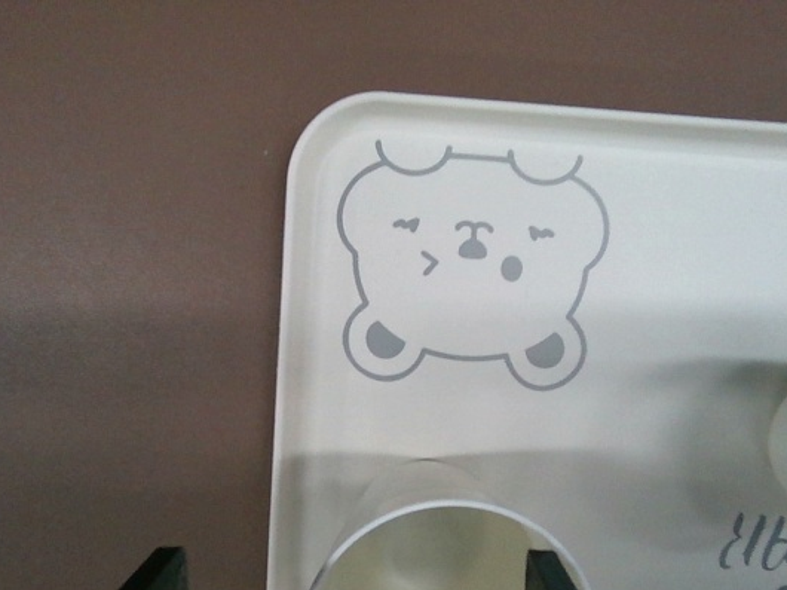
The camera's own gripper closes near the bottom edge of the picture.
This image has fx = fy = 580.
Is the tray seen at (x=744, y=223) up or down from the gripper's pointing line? Shift up.
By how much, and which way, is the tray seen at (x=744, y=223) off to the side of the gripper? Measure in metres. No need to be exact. Best guess: 0.15 metres to the right.
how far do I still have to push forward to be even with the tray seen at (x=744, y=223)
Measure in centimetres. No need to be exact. The tray seen at (x=744, y=223) is 7 centimetres ahead.
